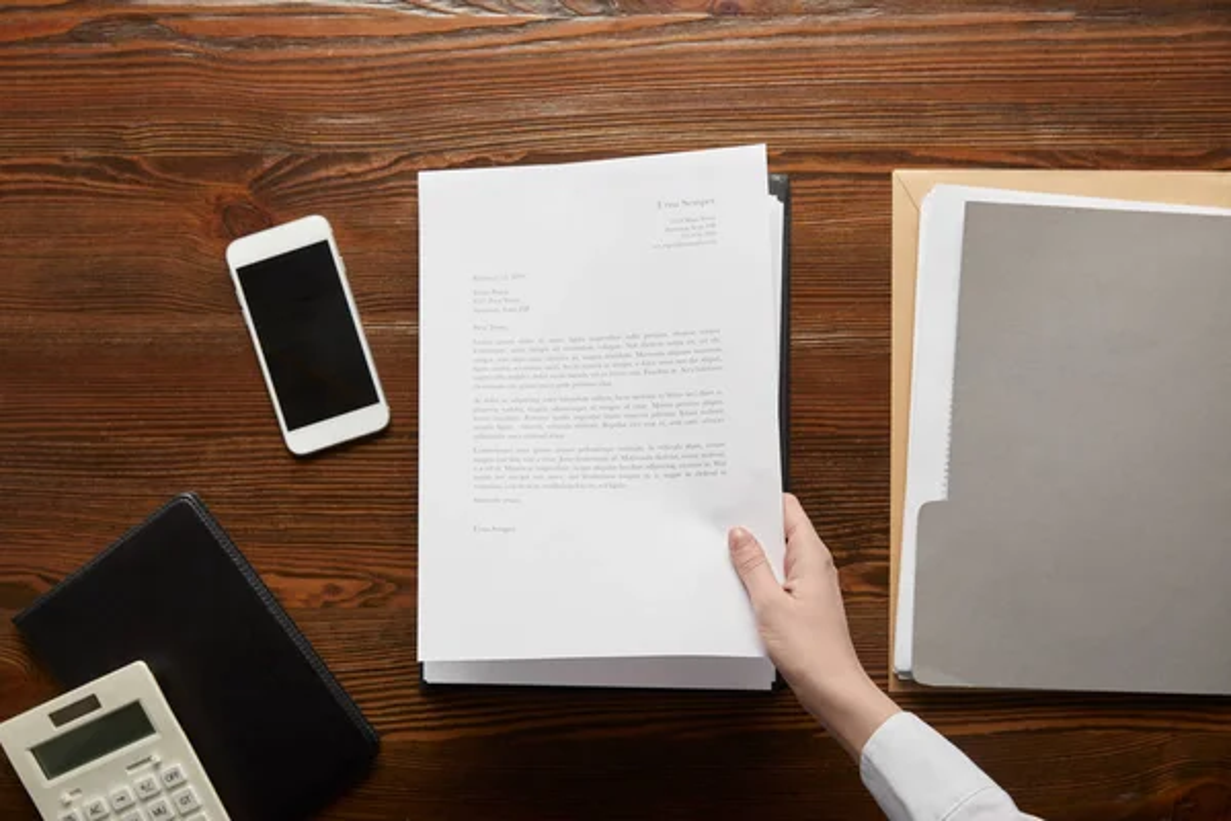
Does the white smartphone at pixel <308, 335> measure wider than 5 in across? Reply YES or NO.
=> NO
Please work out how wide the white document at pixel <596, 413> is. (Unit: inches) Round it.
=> 8 in
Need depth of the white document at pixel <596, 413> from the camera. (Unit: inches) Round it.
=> 34 in
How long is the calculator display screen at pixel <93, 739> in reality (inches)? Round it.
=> 3 in
